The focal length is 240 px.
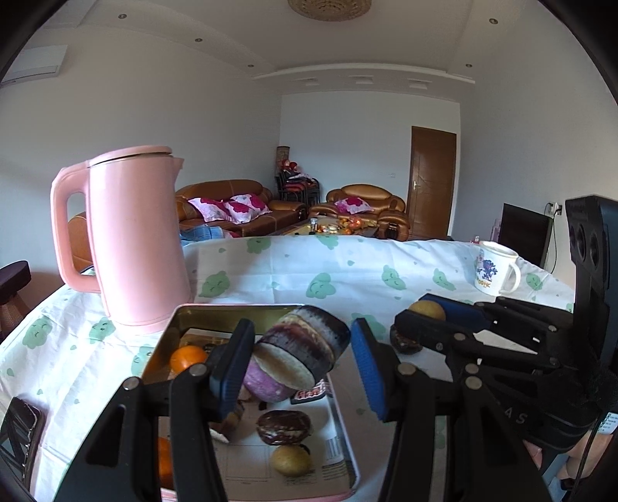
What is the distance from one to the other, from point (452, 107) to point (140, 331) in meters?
5.06

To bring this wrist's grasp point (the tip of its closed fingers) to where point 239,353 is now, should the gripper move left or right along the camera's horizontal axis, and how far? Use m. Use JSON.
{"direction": "left", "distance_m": 0.026}

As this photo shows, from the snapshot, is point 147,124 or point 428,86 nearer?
point 147,124

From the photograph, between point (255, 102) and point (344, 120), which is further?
point (344, 120)

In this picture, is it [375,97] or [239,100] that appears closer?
[239,100]

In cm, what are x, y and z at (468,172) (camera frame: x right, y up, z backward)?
(274.7, 152.7, -297.9)

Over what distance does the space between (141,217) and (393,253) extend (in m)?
0.44

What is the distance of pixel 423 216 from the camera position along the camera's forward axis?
3906 mm

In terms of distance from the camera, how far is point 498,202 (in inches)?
81.54

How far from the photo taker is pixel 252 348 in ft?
0.36

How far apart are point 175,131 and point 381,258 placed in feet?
9.52

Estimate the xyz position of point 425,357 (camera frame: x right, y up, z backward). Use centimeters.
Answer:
(14.5, -11.0, -23.5)

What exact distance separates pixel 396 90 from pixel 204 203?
3.86m

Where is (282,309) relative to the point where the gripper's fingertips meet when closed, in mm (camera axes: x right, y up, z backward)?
(-21, -14, -124)

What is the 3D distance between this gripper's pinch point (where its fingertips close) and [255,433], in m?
0.11

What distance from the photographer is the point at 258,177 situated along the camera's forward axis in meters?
4.01

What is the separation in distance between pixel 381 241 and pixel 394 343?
0.27 meters

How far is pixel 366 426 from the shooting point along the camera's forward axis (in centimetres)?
15.9

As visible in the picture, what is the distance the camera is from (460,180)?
10.947ft

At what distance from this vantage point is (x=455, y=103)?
292.9 cm

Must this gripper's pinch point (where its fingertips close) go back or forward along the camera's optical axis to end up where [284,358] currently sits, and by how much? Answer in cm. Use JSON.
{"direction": "back", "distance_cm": 3.1}

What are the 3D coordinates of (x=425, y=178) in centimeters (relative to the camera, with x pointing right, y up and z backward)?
(225.0, 156.2, -368.3)

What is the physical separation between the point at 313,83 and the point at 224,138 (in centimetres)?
205.5

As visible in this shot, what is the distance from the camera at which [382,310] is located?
1.098 feet

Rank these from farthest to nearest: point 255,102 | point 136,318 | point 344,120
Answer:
1. point 344,120
2. point 255,102
3. point 136,318

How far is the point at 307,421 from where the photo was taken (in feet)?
0.46

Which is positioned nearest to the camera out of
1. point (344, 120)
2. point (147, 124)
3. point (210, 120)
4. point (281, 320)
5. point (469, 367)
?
point (469, 367)
